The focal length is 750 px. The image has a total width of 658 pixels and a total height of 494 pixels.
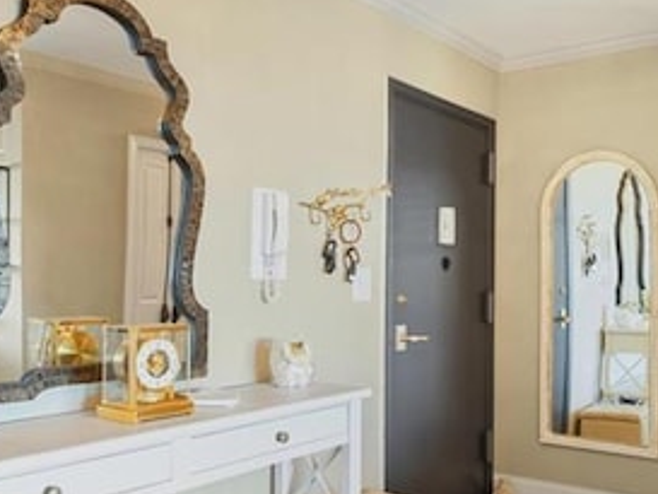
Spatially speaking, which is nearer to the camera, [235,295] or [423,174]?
[235,295]

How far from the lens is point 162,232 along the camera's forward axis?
244 cm

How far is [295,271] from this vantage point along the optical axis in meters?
2.97

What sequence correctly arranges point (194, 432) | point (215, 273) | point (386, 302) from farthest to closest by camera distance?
point (386, 302) → point (215, 273) → point (194, 432)

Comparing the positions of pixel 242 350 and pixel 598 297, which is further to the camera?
pixel 598 297

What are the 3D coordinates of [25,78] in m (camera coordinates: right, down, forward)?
(-0.80, -0.45, 2.06)

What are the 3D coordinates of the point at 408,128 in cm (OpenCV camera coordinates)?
(40, -58, 371)

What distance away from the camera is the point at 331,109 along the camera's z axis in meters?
3.17

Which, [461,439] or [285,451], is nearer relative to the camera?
[285,451]

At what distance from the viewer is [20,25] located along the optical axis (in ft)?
6.69

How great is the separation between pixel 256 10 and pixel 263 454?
1613 mm

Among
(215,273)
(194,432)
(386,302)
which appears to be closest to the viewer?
(194,432)

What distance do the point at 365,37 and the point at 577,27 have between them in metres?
1.21

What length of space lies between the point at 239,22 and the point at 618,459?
9.57 feet

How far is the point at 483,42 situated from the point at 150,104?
7.43 feet

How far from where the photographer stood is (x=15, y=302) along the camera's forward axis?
2009 mm

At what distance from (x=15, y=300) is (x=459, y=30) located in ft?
8.91

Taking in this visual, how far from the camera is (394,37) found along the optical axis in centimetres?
357

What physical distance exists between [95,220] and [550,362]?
2.85m

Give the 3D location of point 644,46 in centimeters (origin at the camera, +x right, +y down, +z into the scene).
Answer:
(168, -106, 391)

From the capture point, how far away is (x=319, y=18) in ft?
10.3

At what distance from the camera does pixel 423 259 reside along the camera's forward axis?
150 inches

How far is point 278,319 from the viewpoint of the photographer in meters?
2.88
